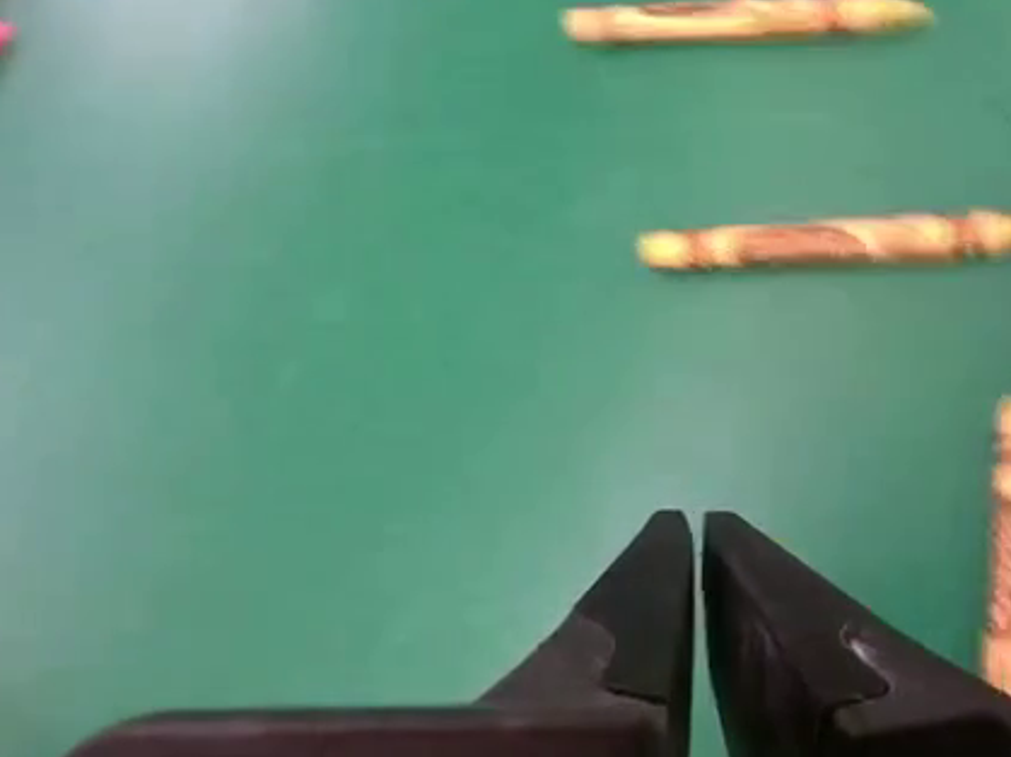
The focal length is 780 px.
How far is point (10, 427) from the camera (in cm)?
26.0
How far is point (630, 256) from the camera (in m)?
0.21
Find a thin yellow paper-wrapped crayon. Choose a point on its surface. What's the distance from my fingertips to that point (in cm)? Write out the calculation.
Where the fingertips would meet: at (694, 552), depth ≈ 11.0 cm
Thin yellow paper-wrapped crayon: at (768, 18), depth ≈ 21.6 cm
Forward = object depth − fingertip depth = 21.6 − 11.0 = 10.6 cm
Right of the fingertips ≈ 3.1 cm
Down from the fingertips ≈ -13.0 cm
Straight-line distance = √(forward² + right² + down²) = √(10.6² + 3.1² + (-13.0)²) = 17.1 cm
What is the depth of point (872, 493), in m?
0.18
